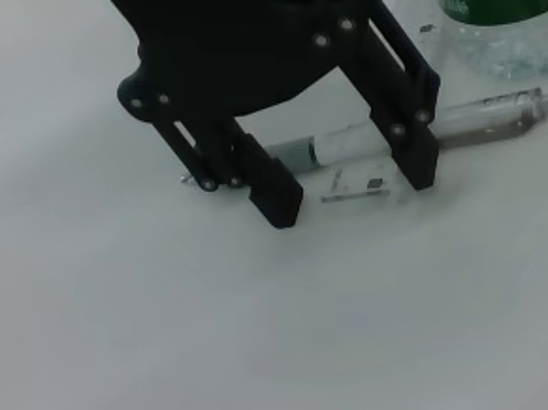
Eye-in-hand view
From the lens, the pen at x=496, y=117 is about 39.2 centimetres away.
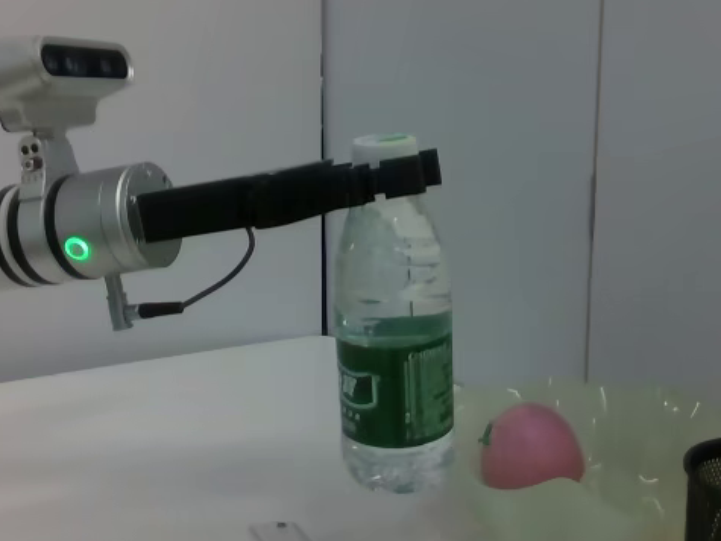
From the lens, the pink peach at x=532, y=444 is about 57.6 centimetres away.
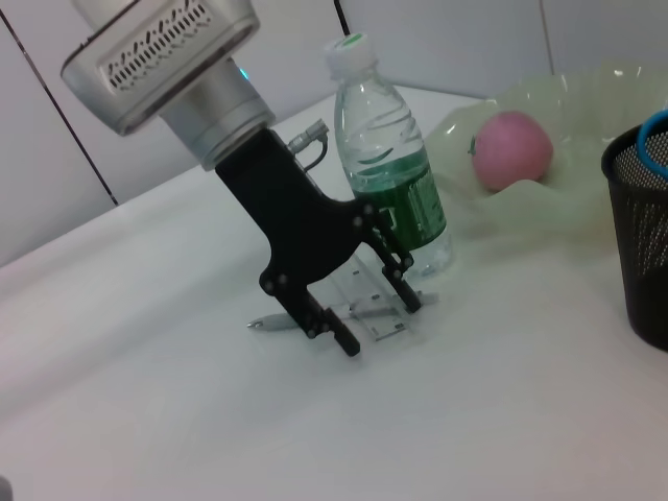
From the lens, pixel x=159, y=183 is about 91.9 centimetres away.
